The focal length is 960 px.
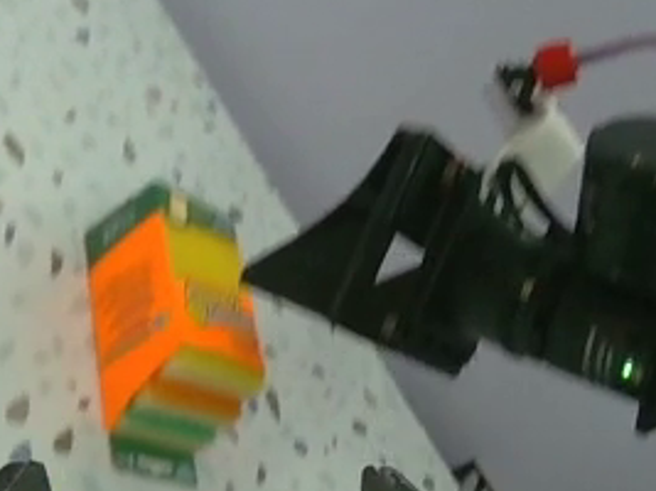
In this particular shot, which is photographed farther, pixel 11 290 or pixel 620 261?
pixel 11 290

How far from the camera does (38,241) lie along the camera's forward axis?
0.56m

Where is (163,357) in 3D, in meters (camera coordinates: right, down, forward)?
(-0.089, 0.060, 0.509)

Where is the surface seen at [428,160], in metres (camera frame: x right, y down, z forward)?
(0.045, -0.038, 0.451)

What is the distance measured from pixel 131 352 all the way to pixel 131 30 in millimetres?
352

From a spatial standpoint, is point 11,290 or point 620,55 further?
point 620,55

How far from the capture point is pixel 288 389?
694mm

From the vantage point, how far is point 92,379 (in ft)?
1.75

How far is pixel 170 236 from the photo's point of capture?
548mm

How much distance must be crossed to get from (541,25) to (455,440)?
362mm

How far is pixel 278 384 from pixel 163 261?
185 mm

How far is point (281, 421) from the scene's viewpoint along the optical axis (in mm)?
666

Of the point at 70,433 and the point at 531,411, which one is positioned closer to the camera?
the point at 70,433

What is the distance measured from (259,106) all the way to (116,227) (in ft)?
1.07

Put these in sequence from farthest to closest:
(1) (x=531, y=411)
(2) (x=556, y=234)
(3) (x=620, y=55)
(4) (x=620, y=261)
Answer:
1. (1) (x=531, y=411)
2. (3) (x=620, y=55)
3. (2) (x=556, y=234)
4. (4) (x=620, y=261)

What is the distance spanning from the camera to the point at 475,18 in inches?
31.25

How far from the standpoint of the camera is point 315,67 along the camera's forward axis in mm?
848

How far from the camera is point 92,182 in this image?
633 millimetres

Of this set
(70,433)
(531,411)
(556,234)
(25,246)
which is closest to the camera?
(556,234)

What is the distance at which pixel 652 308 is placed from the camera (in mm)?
413

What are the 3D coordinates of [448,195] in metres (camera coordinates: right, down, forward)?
(0.056, -0.023, 0.462)

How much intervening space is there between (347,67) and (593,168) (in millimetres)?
470

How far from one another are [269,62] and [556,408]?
394mm
